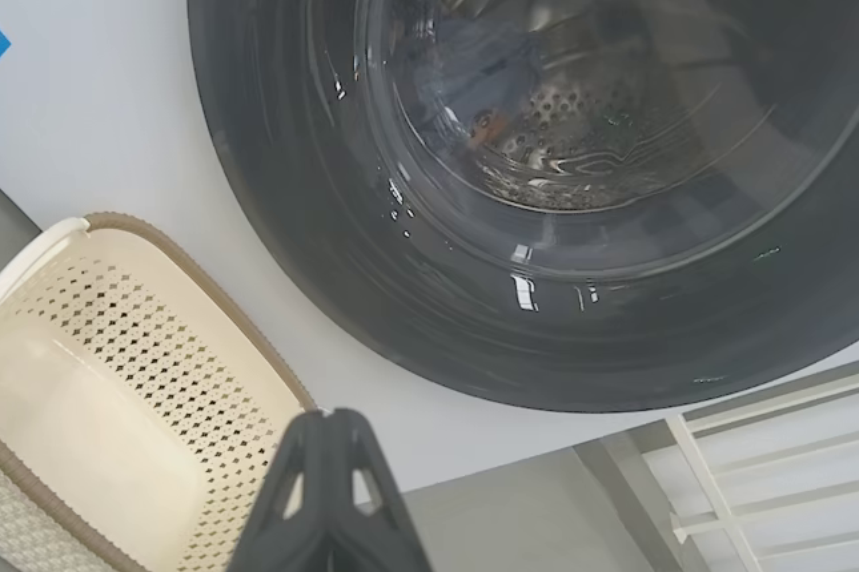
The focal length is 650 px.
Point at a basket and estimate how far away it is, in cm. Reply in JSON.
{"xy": [108, 402], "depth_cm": 55.9}
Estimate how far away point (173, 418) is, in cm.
58.6
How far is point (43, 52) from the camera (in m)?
0.441
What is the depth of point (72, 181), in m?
0.503
